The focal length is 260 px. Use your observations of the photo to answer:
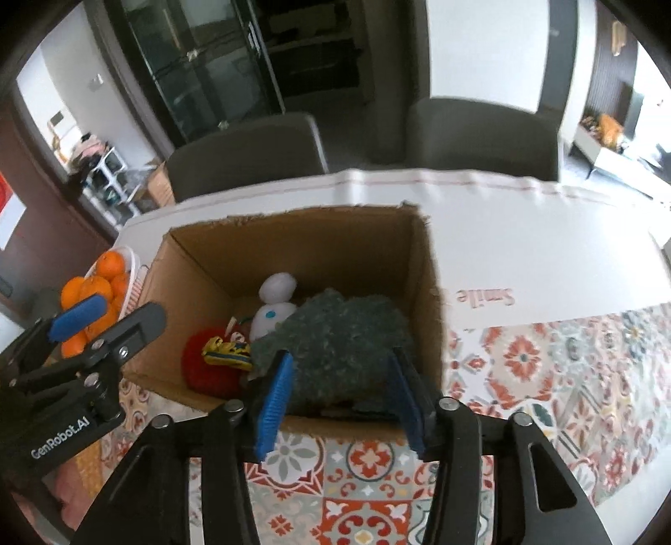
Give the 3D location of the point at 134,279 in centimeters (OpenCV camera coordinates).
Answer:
(-32.0, -1.4, 31.1)

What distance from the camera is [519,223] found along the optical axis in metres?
0.33

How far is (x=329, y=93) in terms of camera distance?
7.709 feet

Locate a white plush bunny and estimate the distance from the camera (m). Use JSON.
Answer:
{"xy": [271, 312], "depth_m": 0.253}

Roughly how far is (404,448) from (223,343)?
0.21m

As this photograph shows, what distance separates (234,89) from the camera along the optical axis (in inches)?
37.79

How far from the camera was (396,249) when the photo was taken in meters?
0.21

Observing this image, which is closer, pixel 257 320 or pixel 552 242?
pixel 257 320

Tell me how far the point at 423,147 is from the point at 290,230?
1.203 ft

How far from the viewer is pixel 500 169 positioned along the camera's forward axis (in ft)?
1.35

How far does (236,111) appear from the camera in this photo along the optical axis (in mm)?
1088

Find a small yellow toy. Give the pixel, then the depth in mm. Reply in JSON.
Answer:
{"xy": [227, 350], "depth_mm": 214}

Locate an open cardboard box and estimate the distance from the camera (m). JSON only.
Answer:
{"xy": [302, 247], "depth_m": 0.224}

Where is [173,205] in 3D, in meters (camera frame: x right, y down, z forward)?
(-0.399, -0.201, 0.508)

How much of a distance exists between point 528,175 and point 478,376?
44.8cm

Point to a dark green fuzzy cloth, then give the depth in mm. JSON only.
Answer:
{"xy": [340, 340], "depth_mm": 189}

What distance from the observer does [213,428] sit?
6.3 centimetres

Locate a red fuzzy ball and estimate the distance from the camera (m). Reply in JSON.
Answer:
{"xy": [205, 369], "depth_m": 0.217}

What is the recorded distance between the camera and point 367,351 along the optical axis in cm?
17.6

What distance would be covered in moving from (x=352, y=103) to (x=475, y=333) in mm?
2650

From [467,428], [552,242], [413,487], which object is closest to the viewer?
[467,428]

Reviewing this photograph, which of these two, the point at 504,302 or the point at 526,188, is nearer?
the point at 504,302

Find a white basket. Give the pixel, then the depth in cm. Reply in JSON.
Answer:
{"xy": [134, 259], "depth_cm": 32.9}
